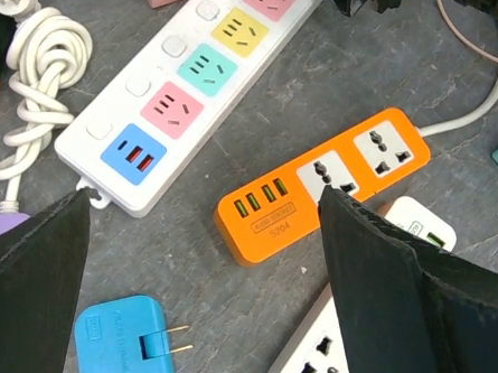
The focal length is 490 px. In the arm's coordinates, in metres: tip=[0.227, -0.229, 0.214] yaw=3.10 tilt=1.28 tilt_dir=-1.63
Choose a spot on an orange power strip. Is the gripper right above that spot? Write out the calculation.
Orange power strip: at (265, 215)
Spot straight below the gripper: (192, 281)
Error right in the picture ~ 0.047 m
Error up in the picture ~ 0.039 m
Picture right, in the arm's axes = (cos(yaw), sin(yaw)) = (cos(3.10), sin(3.10)) = (-0.999, 0.042)
Picture up, in the arm's axes = (-sin(yaw), cos(yaw)) = (-0.042, -0.999)
Move = error right * picture right + error up * picture up = 0.047 * (-0.999, 0.042) + 0.039 * (-0.042, -0.999) = (-0.049, -0.037) m
New position = tip + move = (0.227, -0.229) + (-0.049, -0.037) = (0.178, -0.266) m
Length of the move = sqrt((-0.049)**2 + (-0.037)**2) = 0.061 m
Lined up (within 0.02 m)? 0.061 >= 0.02, so no
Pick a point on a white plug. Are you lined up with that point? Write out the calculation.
White plug: at (15, 2)
Spot straight below the gripper: (192, 281)
Error right in the picture ~ -0.131 m
Error up in the picture ~ 0.189 m
Picture right, in the arm's axes = (cos(yaw), sin(yaw)) = (cos(3.10), sin(3.10)) = (-0.999, 0.042)
Picture up, in the arm's axes = (-sin(yaw), cos(yaw)) = (-0.042, -0.999)
Move = error right * picture right + error up * picture up = -0.131 * (-0.999, 0.042) + 0.189 * (-0.042, -0.999) = (0.123, -0.194) m
New position = tip + move = (0.227, -0.229) + (0.123, -0.194) = (0.350, -0.423) m
Length of the move = sqrt(0.123**2 + (-0.194)**2) = 0.230 m
Lined up (within 0.02 m)? 0.230 >= 0.02, so no
